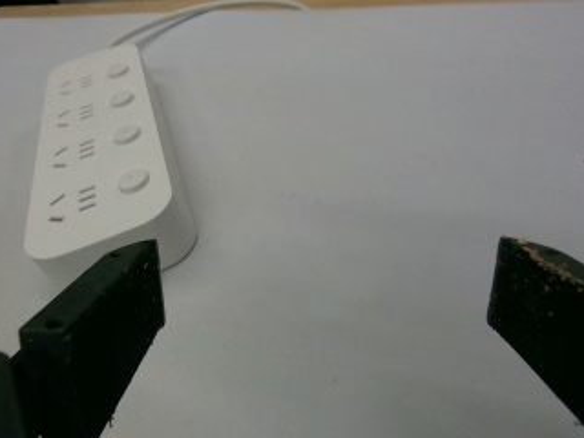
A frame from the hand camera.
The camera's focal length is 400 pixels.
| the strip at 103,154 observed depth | 0.207 m |
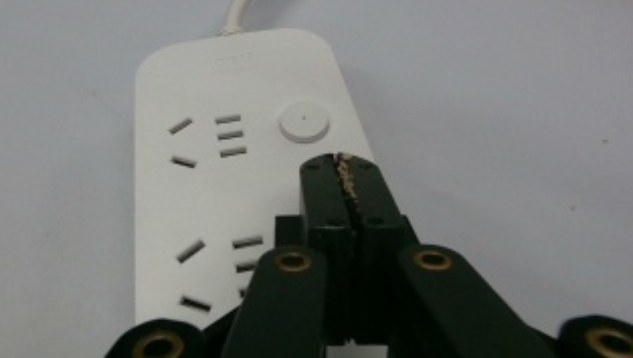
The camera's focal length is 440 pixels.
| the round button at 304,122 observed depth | 0.131 m |
